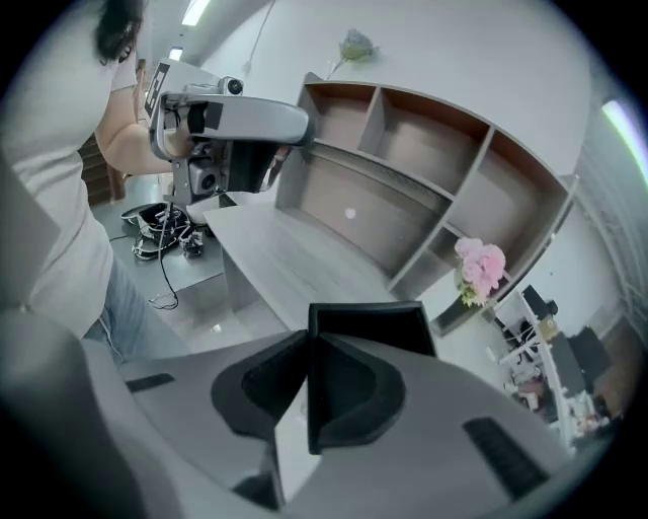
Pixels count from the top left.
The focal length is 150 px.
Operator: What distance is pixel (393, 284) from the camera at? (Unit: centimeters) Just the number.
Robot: 45.7
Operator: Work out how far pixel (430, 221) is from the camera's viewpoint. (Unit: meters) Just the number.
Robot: 0.424
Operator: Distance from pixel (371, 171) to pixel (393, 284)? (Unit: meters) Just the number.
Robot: 0.398
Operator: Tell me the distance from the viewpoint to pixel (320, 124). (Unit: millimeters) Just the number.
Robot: 538
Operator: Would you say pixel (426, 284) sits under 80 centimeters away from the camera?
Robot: Yes
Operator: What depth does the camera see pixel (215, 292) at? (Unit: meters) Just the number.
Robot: 0.885
